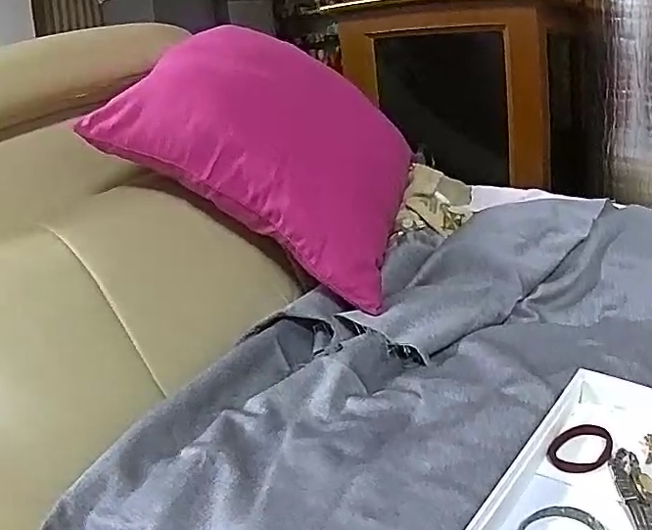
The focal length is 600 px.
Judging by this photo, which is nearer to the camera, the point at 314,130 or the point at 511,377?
the point at 511,377

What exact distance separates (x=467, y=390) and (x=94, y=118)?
495 millimetres

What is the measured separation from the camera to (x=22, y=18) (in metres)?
3.776

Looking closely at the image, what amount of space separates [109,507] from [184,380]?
0.515ft

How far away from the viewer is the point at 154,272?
62.3cm

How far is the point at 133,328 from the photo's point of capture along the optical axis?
1.905 ft

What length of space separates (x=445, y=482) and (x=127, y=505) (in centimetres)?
27.0

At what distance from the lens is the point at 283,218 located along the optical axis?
0.653 m

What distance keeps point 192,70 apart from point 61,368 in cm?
36.2

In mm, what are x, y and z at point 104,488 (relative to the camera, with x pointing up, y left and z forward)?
(-185, 199, 477)

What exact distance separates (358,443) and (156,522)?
0.619ft

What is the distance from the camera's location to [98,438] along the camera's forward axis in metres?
0.517

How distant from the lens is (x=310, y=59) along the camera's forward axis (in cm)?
82.6

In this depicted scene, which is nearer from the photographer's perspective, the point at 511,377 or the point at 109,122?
the point at 511,377

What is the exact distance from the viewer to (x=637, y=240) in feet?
2.474

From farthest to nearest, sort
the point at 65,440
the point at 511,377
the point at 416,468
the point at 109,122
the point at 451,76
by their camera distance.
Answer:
the point at 451,76 → the point at 109,122 → the point at 511,377 → the point at 65,440 → the point at 416,468

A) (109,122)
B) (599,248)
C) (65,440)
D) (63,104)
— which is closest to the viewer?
(65,440)

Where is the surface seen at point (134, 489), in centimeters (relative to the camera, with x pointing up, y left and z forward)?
(-18.8, 17.1, 48.1)

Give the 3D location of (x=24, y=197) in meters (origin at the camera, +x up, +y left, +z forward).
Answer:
(0.096, 0.345, 0.638)

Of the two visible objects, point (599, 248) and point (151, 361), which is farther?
point (599, 248)

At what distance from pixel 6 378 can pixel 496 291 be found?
1.849 ft

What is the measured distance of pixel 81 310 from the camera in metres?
0.562

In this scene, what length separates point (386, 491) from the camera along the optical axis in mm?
444
